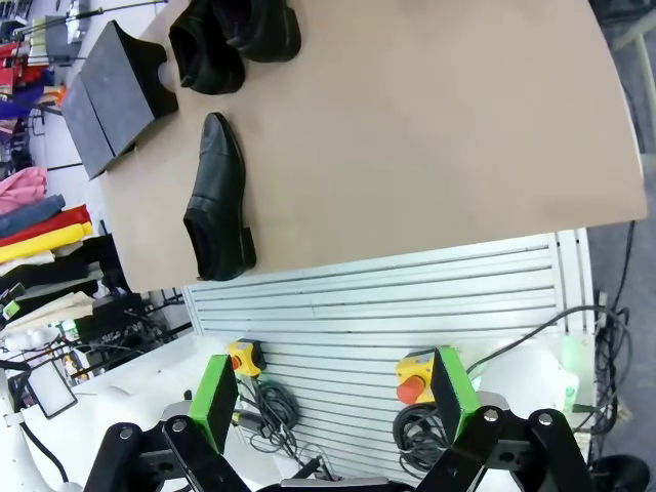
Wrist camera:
please estimate depth for the spot at pixel x=219, y=203
Give it in millimeters.
549 mm from the camera.
Does the spot at pixel x=90, y=258 lie farther from the camera than the spot at pixel x=142, y=364? Write 1 for yes and 0 for no.
1
Please report the distance between the lens and the spot at pixel x=237, y=163. Give it in millimeters.
Approximately 566 mm.
How far away does the spot at pixel x=633, y=310 sit from the point where this was shot (millimeters)?
945 mm, roughly.
What's the depth of the spot at pixel x=116, y=327 in this frame (millimeters)?
Close to 2854 mm.
How far away does the spot at pixel x=351, y=27 sit from the point where this was shot (millimeters)?
Its depth is about 406 mm.
How far is the spot at pixel x=90, y=258 from the spot at pixel x=116, y=327 (millimeters)?
Around 1347 mm.
Between the spot at pixel x=142, y=364 and the spot at pixel x=351, y=27, how far is it (millimeters)?
roughly 1146 mm
